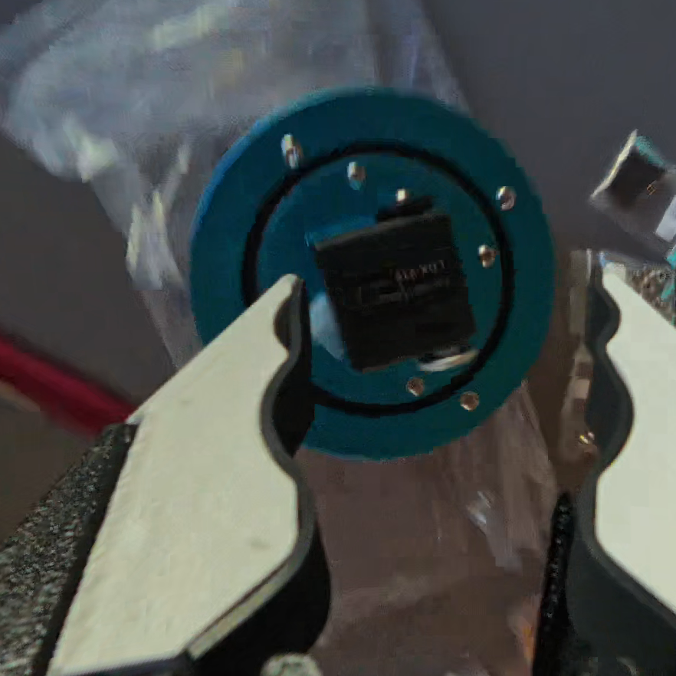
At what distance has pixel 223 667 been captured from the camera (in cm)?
6.8

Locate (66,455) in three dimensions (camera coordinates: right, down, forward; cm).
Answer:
(-10.8, 4.9, 28.3)

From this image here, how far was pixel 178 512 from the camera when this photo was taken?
81 mm

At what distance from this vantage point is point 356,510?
0.295 m

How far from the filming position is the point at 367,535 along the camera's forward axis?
297 mm

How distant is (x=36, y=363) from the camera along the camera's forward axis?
26.5 centimetres

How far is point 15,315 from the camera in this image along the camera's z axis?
273mm

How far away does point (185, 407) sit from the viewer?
98mm

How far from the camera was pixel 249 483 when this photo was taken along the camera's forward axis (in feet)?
0.276

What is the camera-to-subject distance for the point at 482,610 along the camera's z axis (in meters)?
0.309
